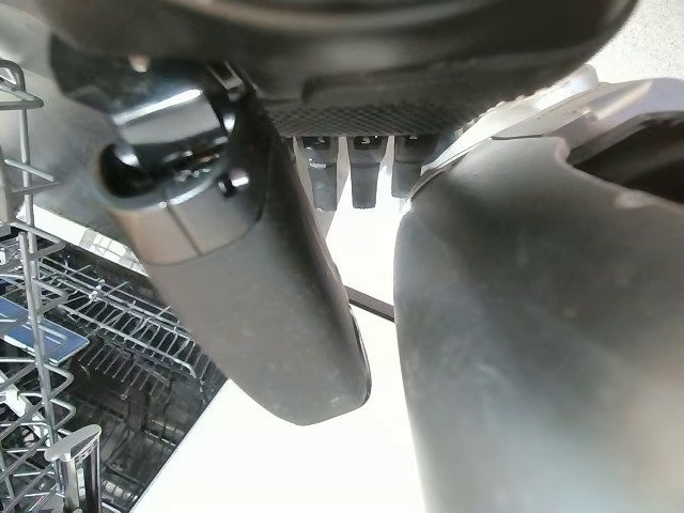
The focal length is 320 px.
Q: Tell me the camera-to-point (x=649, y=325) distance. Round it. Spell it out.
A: Seven centimetres
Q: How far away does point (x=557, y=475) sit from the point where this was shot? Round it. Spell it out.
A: Six centimetres
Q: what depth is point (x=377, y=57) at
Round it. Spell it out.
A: Five centimetres
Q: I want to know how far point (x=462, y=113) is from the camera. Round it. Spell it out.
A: Seven centimetres
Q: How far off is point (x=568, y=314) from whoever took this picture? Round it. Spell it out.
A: Seven centimetres
